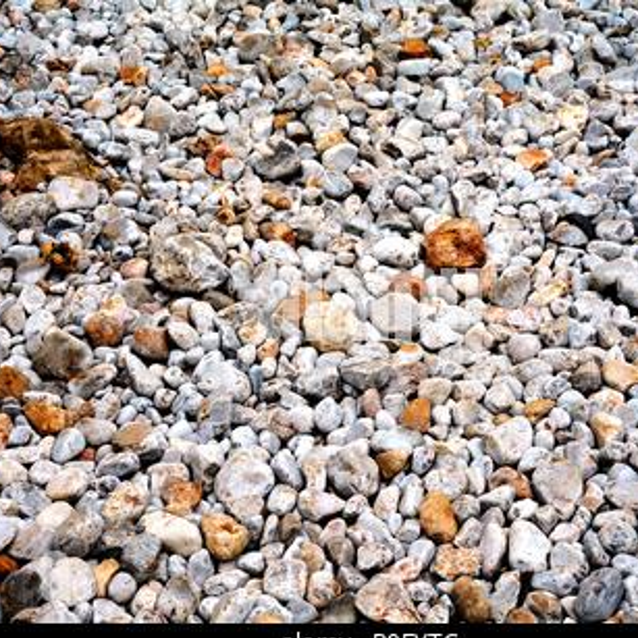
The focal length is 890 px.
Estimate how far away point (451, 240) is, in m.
2.750
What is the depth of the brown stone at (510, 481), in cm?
220.7
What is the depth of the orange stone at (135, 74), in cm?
334.8
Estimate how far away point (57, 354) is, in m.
2.471
